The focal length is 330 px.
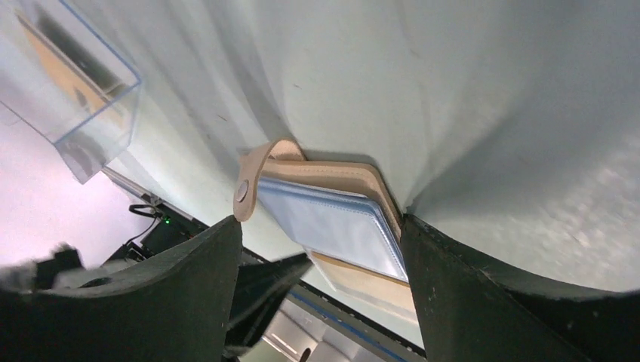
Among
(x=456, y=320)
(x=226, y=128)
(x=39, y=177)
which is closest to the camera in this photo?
(x=456, y=320)

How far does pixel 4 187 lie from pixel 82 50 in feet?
1.84

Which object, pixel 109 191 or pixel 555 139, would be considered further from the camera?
pixel 109 191

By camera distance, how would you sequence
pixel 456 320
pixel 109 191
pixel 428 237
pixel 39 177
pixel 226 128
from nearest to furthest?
pixel 456 320, pixel 428 237, pixel 226 128, pixel 39 177, pixel 109 191

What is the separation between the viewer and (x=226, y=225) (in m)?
0.12

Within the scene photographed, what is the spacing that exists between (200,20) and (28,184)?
28.12 inches

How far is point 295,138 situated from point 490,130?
0.09 meters

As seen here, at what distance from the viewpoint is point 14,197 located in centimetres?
60.7

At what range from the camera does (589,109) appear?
71 mm

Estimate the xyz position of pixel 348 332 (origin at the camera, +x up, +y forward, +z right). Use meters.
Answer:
(-0.196, 0.422, 0.034)

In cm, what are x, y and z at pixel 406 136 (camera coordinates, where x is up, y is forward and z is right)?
(1.6, 11.0, 2.8)

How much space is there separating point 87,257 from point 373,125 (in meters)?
0.89

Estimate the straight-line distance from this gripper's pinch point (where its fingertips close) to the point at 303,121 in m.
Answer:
0.04

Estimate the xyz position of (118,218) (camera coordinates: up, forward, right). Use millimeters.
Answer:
(-88, 793, -502)

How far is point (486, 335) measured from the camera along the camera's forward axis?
72 mm

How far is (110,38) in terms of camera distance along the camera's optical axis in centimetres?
18.6

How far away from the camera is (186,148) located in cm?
25.5

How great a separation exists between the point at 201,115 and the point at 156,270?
13.0 centimetres

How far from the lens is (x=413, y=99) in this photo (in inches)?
3.81

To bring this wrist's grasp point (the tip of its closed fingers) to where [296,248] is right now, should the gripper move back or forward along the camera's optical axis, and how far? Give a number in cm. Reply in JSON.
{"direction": "forward", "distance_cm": 13.9}

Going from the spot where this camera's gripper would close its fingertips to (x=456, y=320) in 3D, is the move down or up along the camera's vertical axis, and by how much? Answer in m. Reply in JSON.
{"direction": "down", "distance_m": 0.021}

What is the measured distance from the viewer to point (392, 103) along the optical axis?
10.3 cm

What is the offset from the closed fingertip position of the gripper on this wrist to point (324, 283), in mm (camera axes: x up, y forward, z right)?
(-83, 173, 3)

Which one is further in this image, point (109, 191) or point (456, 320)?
point (109, 191)

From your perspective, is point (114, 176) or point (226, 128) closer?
point (226, 128)

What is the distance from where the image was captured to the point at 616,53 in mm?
62

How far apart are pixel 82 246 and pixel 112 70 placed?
701mm
